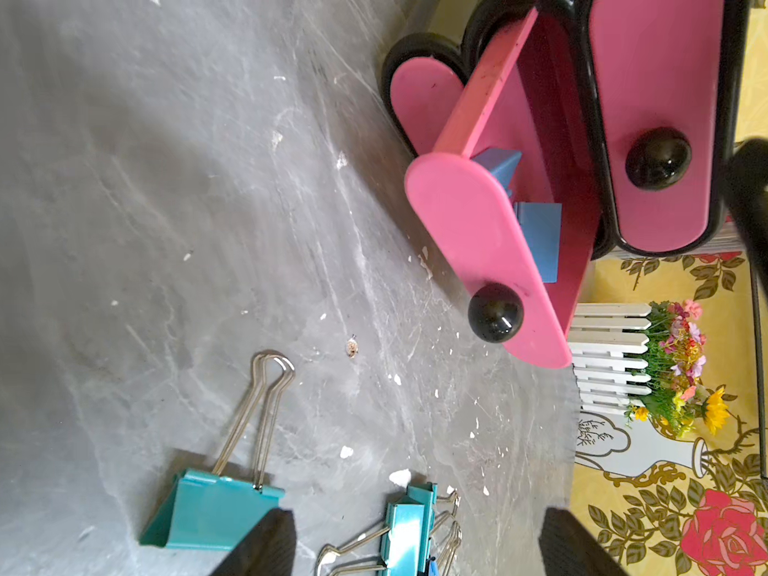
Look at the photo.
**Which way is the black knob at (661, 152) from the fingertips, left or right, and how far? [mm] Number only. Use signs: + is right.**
132

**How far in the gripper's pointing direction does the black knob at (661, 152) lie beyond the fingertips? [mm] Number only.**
149

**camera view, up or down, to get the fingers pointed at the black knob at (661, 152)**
up

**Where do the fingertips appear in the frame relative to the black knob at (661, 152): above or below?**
below

